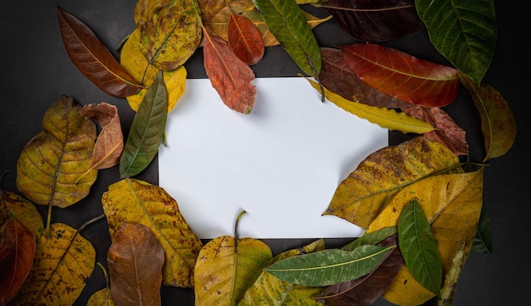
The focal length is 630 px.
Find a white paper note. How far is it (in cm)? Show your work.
Position in the image: (262, 160)
Edge pixels: (159, 164), (388, 143)
Apparent span = sqrt((388 - 159)^2 + (164 - 143)^2) = 230 px
Real span: about 29.8 cm
Depth = focal length * real span / apparent span = 630 * 29.8 / 230 = 81.6 cm
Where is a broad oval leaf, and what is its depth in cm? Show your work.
Position in the image: (387, 177)
Edge pixels: (324, 213), (443, 145)
Apparent span = sqrt((443 - 324)^2 + (213 - 145)^2) = 137 px
Real span: about 17.2 cm
Depth = focal length * real span / apparent span = 630 * 17.2 / 137 = 79.1 cm
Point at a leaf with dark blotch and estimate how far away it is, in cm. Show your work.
Position in the image: (403, 75)
Edge pixels: (340, 47), (456, 93)
Apparent span = sqrt((456 - 340)^2 + (93 - 47)^2) = 125 px
Real span: about 15.6 cm
Depth = focal length * real span / apparent span = 630 * 15.6 / 125 = 78.6 cm
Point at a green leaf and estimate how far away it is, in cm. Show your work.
Position in the image: (329, 265)
Edge pixels: (266, 270), (392, 250)
Apparent span = sqrt((392 - 266)^2 + (270 - 250)^2) = 128 px
Real span: about 15.5 cm
Depth = focal length * real span / apparent span = 630 * 15.5 / 128 = 76.3 cm
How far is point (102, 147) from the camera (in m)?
0.794
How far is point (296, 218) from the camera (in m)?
0.823
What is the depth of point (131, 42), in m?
0.803
